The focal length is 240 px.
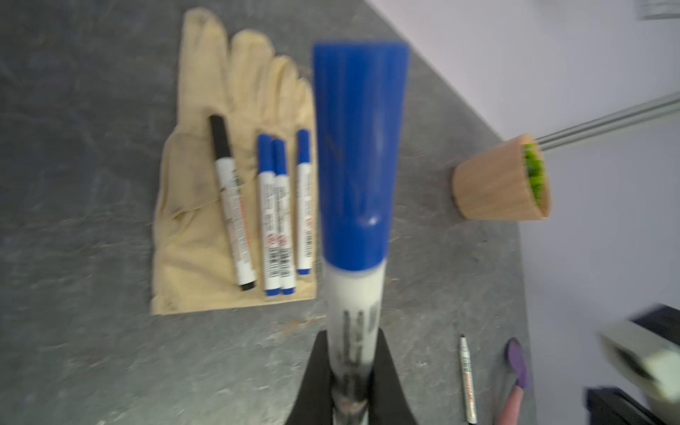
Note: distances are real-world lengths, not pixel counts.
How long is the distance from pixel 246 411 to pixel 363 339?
20.4 centimetres

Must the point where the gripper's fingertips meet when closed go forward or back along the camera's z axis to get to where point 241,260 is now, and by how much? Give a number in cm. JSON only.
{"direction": "forward", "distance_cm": 10.1}

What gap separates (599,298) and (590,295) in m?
0.014

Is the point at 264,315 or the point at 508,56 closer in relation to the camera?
the point at 264,315

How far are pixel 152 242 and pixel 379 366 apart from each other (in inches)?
7.40

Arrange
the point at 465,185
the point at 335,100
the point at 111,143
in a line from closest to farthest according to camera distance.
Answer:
the point at 335,100
the point at 111,143
the point at 465,185

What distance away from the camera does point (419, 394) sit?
1.056ft

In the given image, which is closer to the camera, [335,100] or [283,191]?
[335,100]

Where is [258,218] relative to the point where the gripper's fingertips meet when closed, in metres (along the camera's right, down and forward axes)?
(-0.079, -0.043, 0.125)

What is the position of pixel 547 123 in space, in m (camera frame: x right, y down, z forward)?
(0.546, -0.215, 0.644)

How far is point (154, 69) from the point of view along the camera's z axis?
195mm

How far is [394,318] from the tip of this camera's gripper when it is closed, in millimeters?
247

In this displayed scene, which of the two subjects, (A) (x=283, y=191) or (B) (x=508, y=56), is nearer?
(A) (x=283, y=191)

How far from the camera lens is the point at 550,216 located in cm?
64.9

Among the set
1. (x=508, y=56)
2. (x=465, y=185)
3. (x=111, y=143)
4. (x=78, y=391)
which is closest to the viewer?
(x=78, y=391)

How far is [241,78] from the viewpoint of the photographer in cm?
22.9

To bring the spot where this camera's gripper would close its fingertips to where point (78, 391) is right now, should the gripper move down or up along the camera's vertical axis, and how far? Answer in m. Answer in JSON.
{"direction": "down", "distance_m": 0.052}

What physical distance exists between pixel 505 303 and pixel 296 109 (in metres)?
0.580

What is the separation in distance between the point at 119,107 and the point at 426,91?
45.4 cm

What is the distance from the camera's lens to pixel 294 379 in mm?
224

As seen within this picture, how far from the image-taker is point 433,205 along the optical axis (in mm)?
414

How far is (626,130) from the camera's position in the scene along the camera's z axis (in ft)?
1.935

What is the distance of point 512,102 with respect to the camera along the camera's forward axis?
581 millimetres

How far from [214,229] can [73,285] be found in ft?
0.275

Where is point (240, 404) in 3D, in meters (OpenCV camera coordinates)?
(-0.085, 0.149, 0.195)

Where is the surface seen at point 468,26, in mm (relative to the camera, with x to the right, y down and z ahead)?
(222, -306, 429)

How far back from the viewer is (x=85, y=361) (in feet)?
0.487
